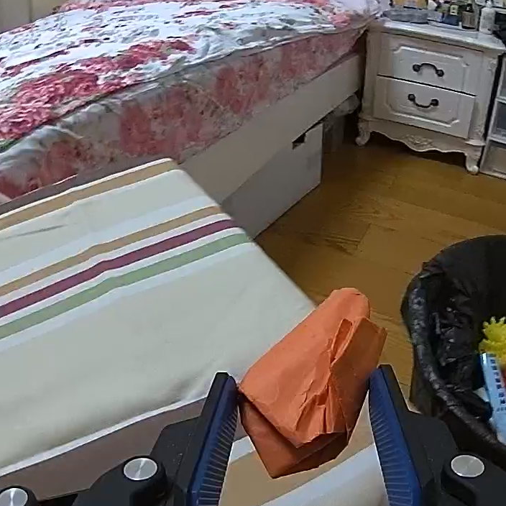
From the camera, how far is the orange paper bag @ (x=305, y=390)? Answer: Approx. 11.3 cm.
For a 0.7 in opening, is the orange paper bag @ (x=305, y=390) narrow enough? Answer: No.
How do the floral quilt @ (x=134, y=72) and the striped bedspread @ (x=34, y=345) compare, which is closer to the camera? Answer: The striped bedspread.
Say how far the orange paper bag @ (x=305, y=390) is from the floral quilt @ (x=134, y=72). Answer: Approx. 75.3 cm.
